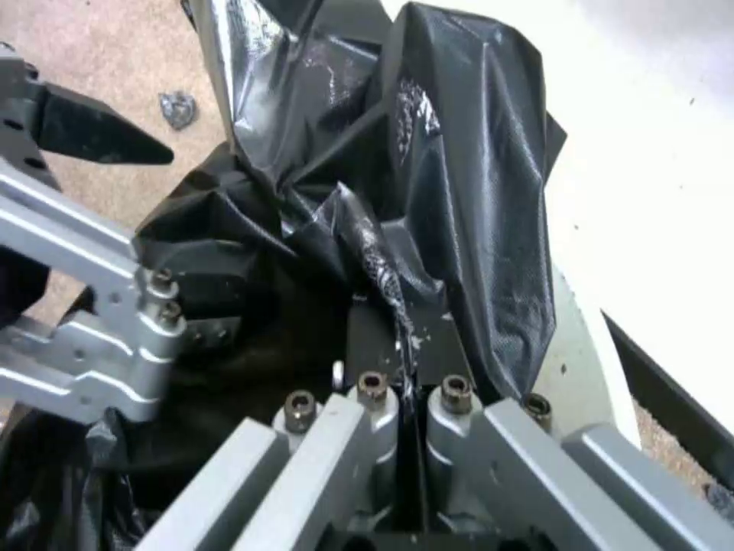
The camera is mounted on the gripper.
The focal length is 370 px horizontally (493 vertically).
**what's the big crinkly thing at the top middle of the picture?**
a black plastic bag

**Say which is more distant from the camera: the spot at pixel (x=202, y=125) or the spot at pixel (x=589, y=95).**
The spot at pixel (x=202, y=125).

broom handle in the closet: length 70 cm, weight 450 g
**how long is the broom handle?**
70 cm

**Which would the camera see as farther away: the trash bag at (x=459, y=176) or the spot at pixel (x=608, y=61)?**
The spot at pixel (x=608, y=61).

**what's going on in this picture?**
a metal gripper is at a bunched-up black plastic bag, next to a white surface and above a tan floor.

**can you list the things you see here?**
a black plastic bag, silver and black gripper parts with bolts, a white surface, a tan speckled floor and a small dark crumpled bit on it.

